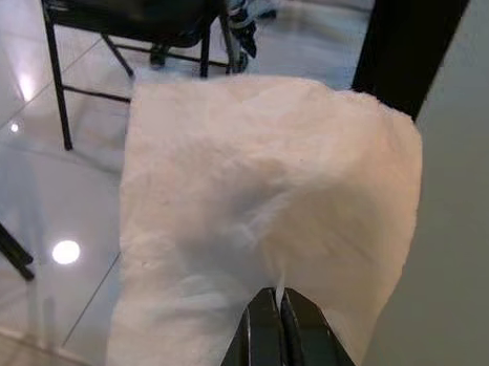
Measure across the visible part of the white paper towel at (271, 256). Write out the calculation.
True size ≈ 8.2 cm
Edges: (121, 244), (401, 267)
Size in the image = √((401 − 121)² + (267 − 244)²) = 281 px
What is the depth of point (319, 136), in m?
0.104
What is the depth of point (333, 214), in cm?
10.7
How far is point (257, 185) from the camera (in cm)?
11.0
